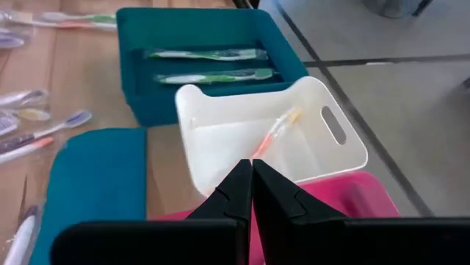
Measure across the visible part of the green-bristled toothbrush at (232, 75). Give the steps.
Physical size ≈ 19.7 cm
Edge pixels: (157, 81), (275, 73)
Apparent size = sqrt((275 - 157)^2 + (81 - 73)^2) = 118 px
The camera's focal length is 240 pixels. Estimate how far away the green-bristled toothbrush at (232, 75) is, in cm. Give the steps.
Depth = focal length * physical size / apparent size = 240 * 19.7 / 118 = 40.1 cm
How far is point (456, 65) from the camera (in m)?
2.408
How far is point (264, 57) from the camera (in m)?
0.433
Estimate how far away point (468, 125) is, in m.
1.885
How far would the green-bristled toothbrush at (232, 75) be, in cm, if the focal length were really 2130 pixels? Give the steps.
Depth = focal length * physical size / apparent size = 2130 * 19.7 / 118 = 355.6 cm
